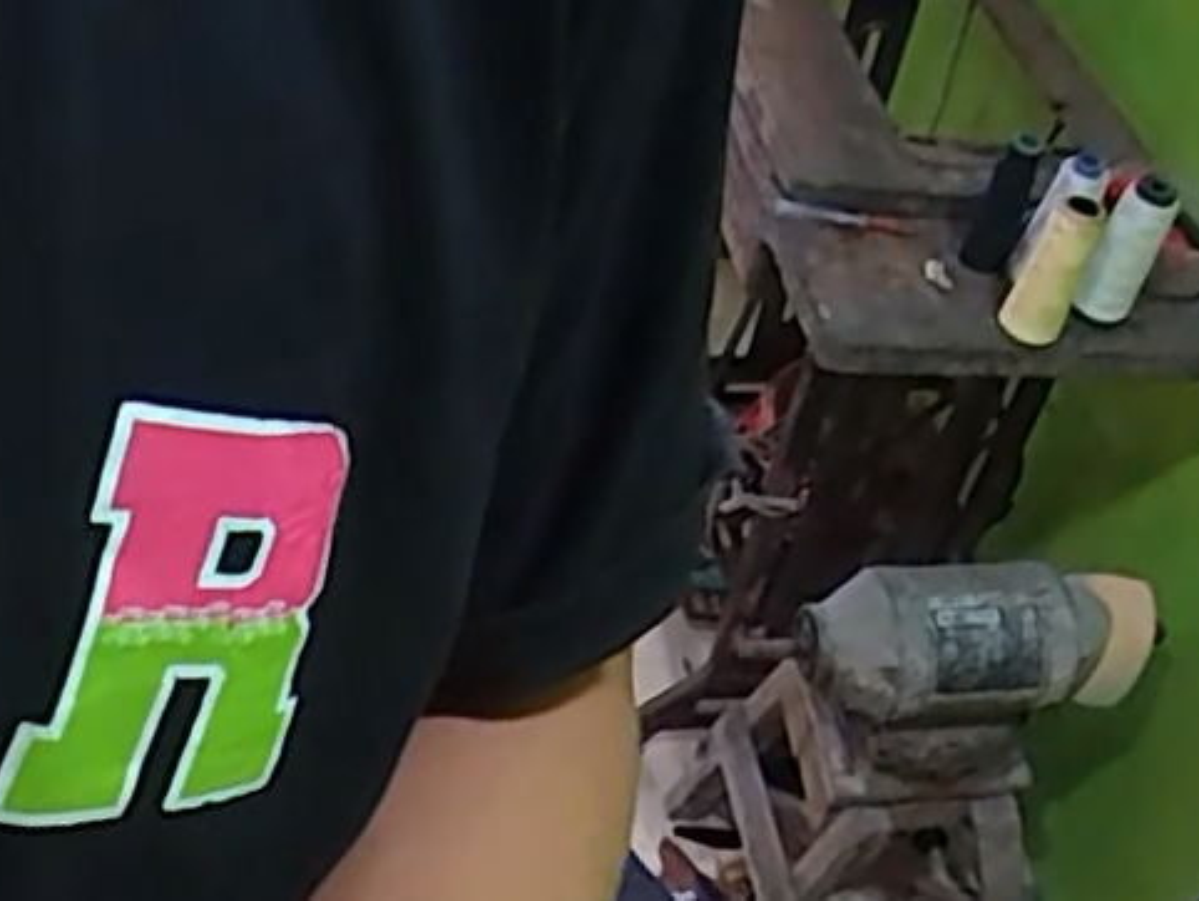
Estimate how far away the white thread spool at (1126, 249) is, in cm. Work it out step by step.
Opposite edges: (1160, 178), (1090, 321)
Real size ≈ 12.5 cm
Size in the image = sqrt((1160 - 1090)^2 + (321 - 178)^2) = 159 px
Focal length ≈ 1530 px
Depth = focal length * real size / size in the image = 1530 * 12.5 / 159 = 120.3 cm
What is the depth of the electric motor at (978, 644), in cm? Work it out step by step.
Opposite edges: (797, 649), (1156, 637)
Real size ≈ 30.2 cm
Size in the image = sqrt((1156 - 797)^2 + (649 - 637)^2) = 359 px
Depth = focal length * real size / size in the image = 1530 * 30.2 / 359 = 128.7 cm
